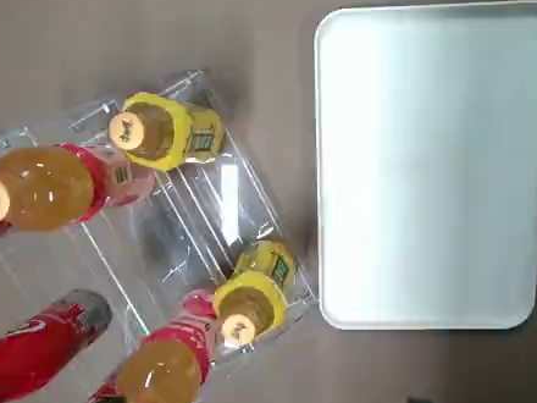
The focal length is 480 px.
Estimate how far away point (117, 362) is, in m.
0.65
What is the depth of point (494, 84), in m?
0.53
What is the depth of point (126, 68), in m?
0.56
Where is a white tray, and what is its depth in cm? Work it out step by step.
Position in the image: (435, 93)
Edges: (436, 6), (436, 327)
Apparent span = 327 - 6 = 321 px
Physical span ~ 37.9 cm
Distance = focal length * physical span / apparent span = 480 * 37.9 / 321 = 56.7 cm
